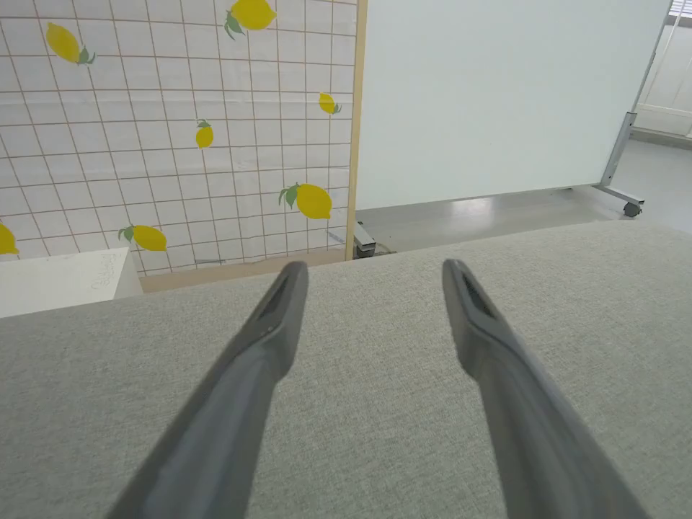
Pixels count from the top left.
- Report the depth value at the point at [453, 85].
- 0.951 m
- ok so the point at [402, 319] and the point at [47, 150], which one is further away from the camera in this shot
- The point at [47, 150]
- Please tell me the depth of the point at [499, 224] as seen from the camera.
- 1.227 m
- which is nearer, the point at [66, 69] or the point at [476, 499]
- The point at [476, 499]
- i need the depth for the point at [329, 244]
- 0.881 m
